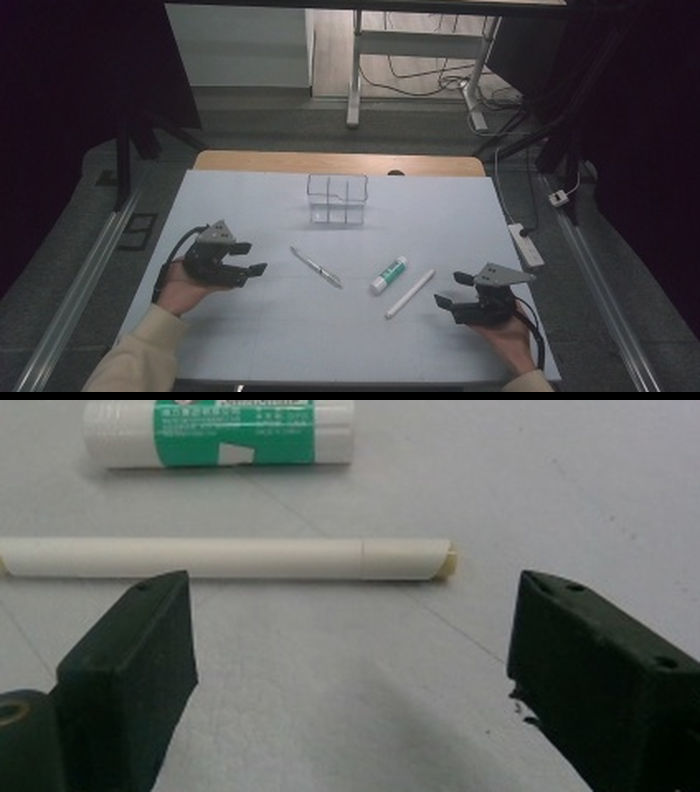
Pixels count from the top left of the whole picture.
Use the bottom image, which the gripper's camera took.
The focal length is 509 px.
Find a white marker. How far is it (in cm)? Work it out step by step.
Position in the image: (220, 557)
Endpoints: (220, 539), (220, 578)
Apparent span = 578 - 539 = 39 px
Physical span: about 1.3 cm
Distance from the camera = focal length * physical span / apparent span = 509 * 1.3 / 39 = 17.0 cm
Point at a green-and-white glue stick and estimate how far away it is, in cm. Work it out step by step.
Position in the image: (220, 429)
Endpoints: (85, 433), (353, 427)
Apparent span = sqrt((353 - 85)^2 + (433 - 427)^2) = 268 px
Physical span: about 9.7 cm
Distance from the camera = focal length * physical span / apparent span = 509 * 9.7 / 268 = 18.4 cm
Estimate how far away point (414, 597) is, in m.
0.159
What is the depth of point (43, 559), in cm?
16.0
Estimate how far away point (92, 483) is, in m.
0.195
